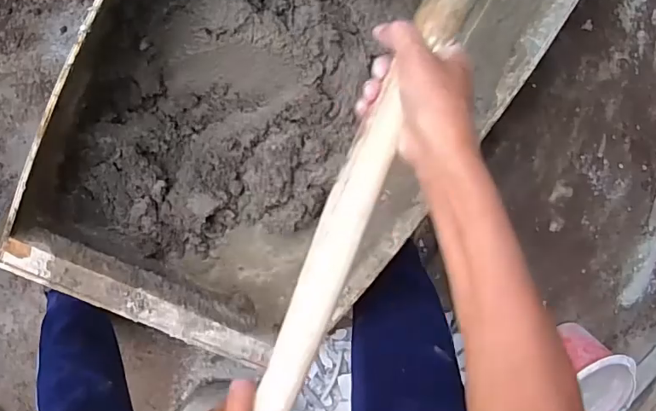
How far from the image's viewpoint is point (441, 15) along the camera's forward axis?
15.96 inches

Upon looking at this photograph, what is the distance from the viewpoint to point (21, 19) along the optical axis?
73.9 cm

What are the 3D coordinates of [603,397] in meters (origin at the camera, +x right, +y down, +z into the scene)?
(0.756, 0.430, 1.180)

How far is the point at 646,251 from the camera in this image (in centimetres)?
114.4

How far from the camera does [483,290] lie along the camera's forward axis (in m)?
0.372

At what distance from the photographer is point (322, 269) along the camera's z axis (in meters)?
0.405

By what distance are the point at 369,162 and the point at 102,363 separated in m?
0.578

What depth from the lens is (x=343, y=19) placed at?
0.705m

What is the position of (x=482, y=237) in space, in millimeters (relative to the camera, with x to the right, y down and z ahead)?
(114, 18, 373)

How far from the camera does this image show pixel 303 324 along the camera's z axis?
39.6 cm

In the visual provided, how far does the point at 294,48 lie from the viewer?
697 mm

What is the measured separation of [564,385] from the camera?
1.132 ft

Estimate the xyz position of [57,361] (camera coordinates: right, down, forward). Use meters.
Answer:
(-0.410, 0.230, 0.694)
